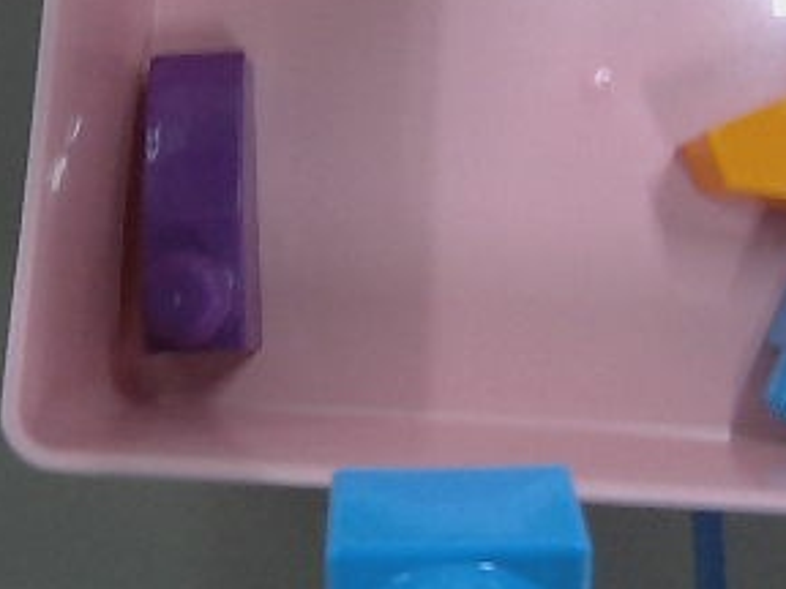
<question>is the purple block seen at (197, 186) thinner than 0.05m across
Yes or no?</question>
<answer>yes</answer>
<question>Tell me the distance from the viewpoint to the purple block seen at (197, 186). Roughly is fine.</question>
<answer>39cm</answer>
